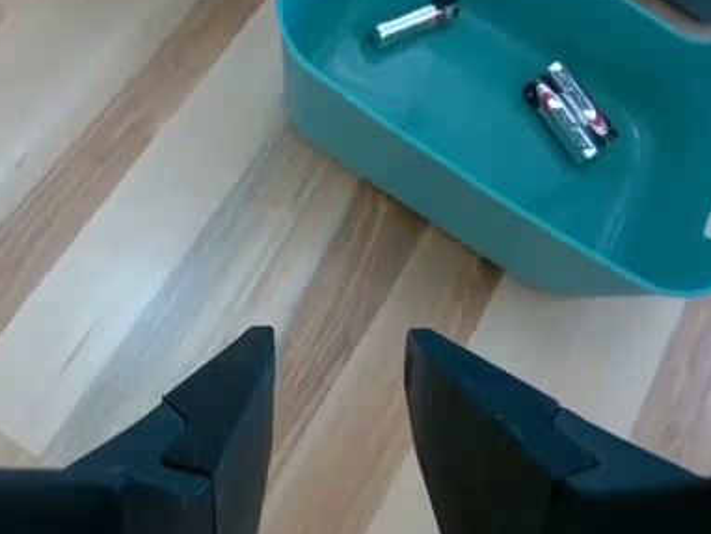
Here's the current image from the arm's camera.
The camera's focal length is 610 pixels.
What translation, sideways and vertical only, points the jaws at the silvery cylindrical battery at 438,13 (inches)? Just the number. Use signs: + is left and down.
(-2.5, -2.7)
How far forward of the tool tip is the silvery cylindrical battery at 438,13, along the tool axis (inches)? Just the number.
9.1
